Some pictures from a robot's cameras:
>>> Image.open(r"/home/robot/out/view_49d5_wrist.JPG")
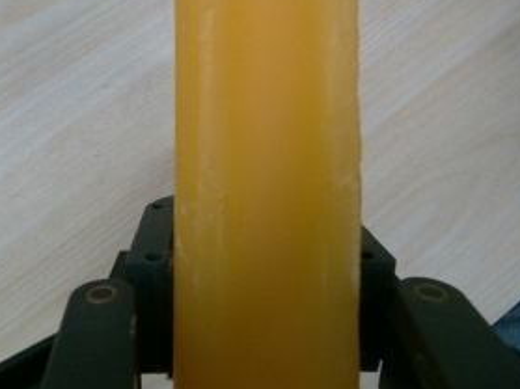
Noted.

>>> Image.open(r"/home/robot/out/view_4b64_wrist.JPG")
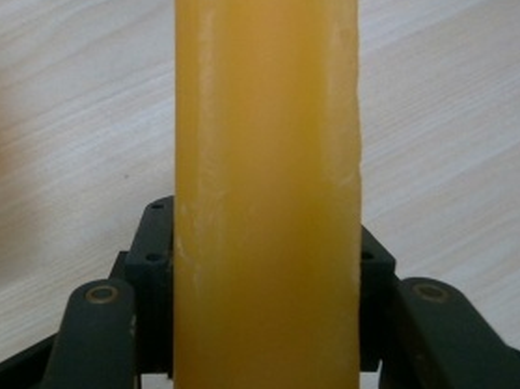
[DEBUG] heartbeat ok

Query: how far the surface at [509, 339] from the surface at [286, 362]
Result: From the surface at [509, 339] to the surface at [286, 362] it is 22.6cm.
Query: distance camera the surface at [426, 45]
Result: From the lens, the surface at [426, 45] is about 24.2cm away.
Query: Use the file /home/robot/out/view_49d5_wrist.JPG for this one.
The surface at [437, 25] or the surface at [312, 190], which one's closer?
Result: Of the surface at [312, 190] and the surface at [437, 25], the camera is closer to the surface at [312, 190].
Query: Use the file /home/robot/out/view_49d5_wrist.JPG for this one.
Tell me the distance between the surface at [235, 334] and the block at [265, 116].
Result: Measured in 3D, the distance from the surface at [235, 334] to the block at [265, 116] is 3.6cm.
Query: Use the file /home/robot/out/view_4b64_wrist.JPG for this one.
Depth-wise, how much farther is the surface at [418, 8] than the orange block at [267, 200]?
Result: The surface at [418, 8] sits deeper in the scene than the orange block at [267, 200], by 17.7cm.
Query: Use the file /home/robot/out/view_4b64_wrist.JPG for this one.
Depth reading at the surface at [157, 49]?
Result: The depth of the surface at [157, 49] is 20.4cm.
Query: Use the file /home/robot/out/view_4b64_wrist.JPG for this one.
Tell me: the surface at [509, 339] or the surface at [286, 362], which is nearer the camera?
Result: Between the surface at [509, 339] and the surface at [286, 362], the one more in the foreground is the surface at [286, 362].
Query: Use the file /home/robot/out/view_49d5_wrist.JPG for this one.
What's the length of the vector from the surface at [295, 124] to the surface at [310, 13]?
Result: A straight line from the surface at [295, 124] to the surface at [310, 13] would be 1.8cm long.
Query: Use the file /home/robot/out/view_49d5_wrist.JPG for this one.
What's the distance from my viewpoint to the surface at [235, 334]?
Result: Relative to the camera, the surface at [235, 334] sits at a depth of 6.6cm.
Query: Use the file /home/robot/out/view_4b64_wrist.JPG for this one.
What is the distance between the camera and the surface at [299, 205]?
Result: The camera's distance to the surface at [299, 205] comes out to 6.7cm.
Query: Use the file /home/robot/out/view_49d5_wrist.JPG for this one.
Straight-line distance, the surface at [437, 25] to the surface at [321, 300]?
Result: From the surface at [437, 25] to the surface at [321, 300] it is 18.7cm.
